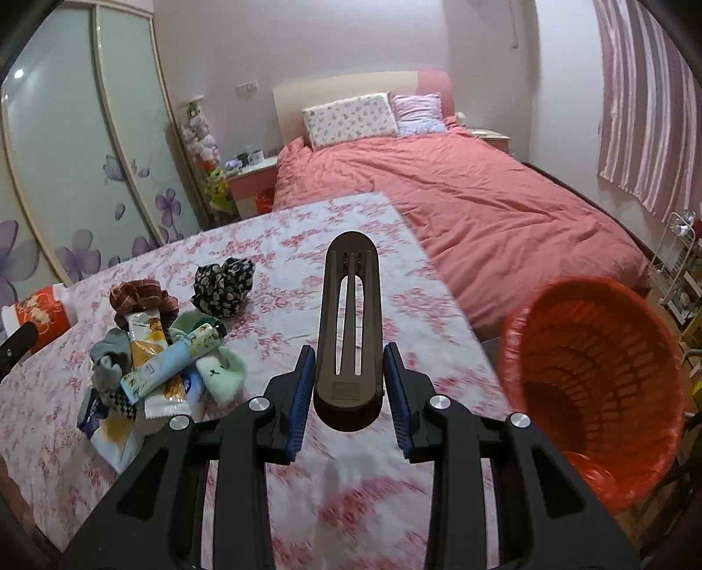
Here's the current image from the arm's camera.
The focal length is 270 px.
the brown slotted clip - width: 1.1 in
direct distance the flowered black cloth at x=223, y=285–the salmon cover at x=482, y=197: 40.6 in
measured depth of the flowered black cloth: 10.2 in
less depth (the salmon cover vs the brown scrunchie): the brown scrunchie
